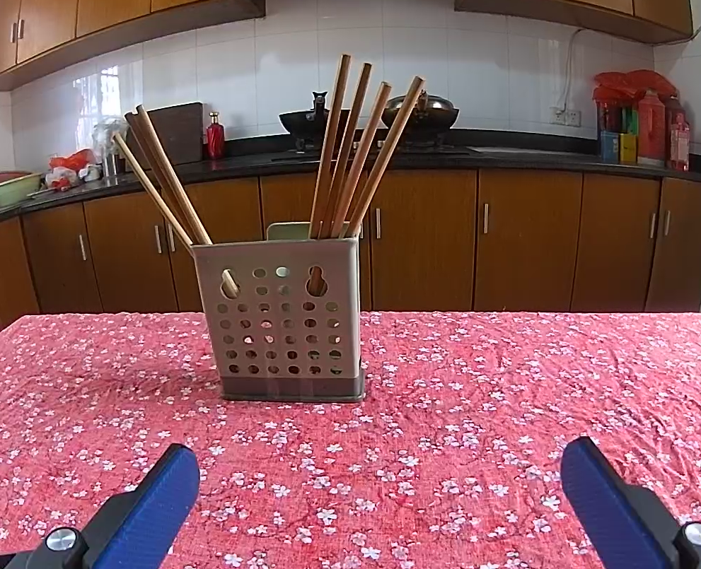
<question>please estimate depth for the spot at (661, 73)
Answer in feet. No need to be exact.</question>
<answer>~6 ft</answer>
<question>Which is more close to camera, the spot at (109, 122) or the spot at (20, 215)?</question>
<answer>the spot at (20, 215)</answer>
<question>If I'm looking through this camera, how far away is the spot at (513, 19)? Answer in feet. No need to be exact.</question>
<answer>~6 ft</answer>
